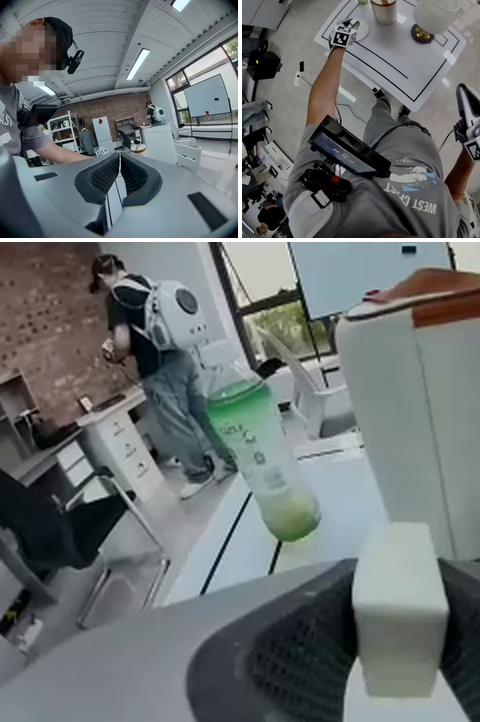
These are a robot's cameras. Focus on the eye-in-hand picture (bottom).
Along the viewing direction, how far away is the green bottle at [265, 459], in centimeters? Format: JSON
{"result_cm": 29.9}

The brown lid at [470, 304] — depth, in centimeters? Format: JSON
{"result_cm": 10.5}

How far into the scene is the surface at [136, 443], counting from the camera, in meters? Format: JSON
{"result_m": 2.628}

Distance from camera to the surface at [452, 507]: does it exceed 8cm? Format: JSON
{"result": true}

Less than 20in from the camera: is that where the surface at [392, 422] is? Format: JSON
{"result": true}

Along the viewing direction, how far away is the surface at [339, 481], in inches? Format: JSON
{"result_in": 15.8}

